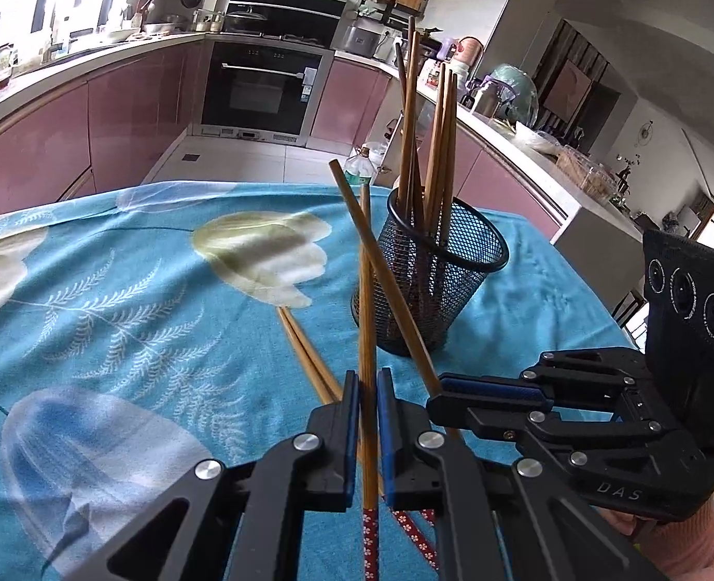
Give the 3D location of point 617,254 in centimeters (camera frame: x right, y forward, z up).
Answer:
(73.0, 67.1, 10.8)

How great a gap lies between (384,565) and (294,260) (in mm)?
240

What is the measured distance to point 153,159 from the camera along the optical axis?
1.387 meters

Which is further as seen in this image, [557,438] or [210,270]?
[210,270]

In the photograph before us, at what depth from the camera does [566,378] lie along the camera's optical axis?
133mm

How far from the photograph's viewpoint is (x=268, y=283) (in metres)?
0.246

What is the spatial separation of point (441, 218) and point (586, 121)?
4.413 meters

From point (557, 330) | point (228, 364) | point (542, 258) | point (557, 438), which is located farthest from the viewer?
point (542, 258)

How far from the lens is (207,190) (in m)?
0.291

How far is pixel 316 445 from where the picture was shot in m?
0.077

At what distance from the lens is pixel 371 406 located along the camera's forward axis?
0.117m

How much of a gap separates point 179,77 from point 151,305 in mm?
1939

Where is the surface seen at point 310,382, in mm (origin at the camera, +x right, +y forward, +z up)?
(-30, 200, -59)

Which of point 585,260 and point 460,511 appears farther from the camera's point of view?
point 585,260

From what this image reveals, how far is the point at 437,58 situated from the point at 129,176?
180.3 cm

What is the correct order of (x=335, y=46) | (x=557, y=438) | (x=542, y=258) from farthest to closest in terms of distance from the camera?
(x=335, y=46) > (x=542, y=258) > (x=557, y=438)

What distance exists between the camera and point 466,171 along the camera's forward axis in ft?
3.160

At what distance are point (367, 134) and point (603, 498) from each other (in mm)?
2391

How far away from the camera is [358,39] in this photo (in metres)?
1.742

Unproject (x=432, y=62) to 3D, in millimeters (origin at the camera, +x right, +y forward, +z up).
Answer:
(439, 1521, 1375)

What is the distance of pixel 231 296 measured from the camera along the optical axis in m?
0.226

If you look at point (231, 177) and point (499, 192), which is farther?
point (231, 177)

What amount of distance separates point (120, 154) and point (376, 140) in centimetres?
152.2
